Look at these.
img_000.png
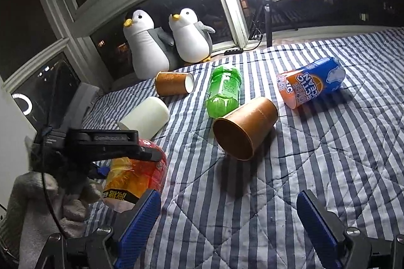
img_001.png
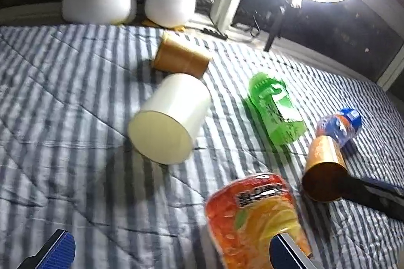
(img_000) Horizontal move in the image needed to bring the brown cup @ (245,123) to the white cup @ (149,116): left.
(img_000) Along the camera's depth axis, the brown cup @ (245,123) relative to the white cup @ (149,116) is closer.
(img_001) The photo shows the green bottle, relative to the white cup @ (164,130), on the right.
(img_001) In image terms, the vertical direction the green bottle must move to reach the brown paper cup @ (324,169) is down.
